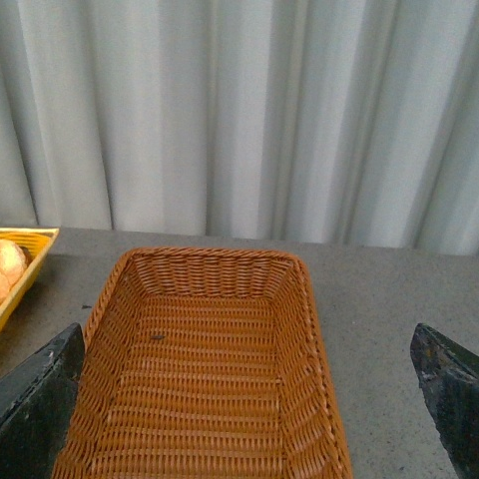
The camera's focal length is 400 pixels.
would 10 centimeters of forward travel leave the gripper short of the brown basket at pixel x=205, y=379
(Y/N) Y.
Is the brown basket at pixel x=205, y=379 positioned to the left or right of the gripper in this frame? Left, no doubt.
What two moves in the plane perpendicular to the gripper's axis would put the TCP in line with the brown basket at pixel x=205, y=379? It's 1.1 centimeters to the left and 26.2 centimeters down in the gripper's frame.
